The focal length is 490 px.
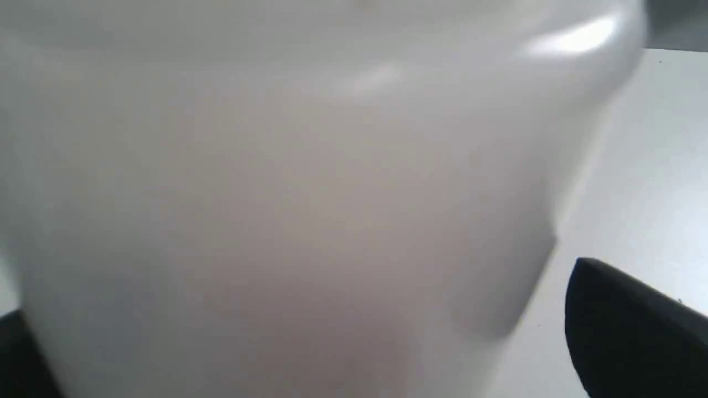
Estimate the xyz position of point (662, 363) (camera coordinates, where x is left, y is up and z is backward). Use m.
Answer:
(-0.053, -0.030, -0.086)

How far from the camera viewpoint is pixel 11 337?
77 millimetres

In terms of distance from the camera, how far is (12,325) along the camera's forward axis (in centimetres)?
8.2

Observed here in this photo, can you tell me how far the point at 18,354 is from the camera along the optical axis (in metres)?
0.075

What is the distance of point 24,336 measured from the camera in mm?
78

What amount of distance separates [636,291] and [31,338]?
0.108 m

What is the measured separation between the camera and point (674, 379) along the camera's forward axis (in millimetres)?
83

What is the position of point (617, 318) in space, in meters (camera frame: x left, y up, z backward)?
(-0.052, -0.026, -0.100)

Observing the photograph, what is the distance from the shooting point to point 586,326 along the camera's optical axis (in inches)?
4.37

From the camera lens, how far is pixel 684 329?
83mm

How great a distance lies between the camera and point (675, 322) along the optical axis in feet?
0.280

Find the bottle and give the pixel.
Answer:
(309, 194)
